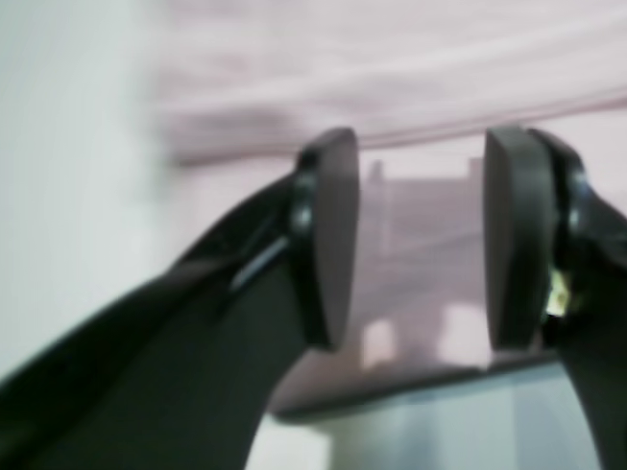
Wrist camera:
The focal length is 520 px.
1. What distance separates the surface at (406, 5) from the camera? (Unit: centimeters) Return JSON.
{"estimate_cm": 20.0}
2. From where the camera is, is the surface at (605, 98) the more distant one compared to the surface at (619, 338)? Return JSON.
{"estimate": true}
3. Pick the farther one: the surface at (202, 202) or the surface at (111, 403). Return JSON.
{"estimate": "surface at (202, 202)"}
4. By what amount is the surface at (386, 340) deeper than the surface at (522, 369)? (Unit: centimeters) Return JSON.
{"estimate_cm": 2.4}
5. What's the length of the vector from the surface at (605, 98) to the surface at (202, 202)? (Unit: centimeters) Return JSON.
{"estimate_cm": 16.0}
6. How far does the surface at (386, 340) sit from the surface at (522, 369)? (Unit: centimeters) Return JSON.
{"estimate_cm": 4.6}
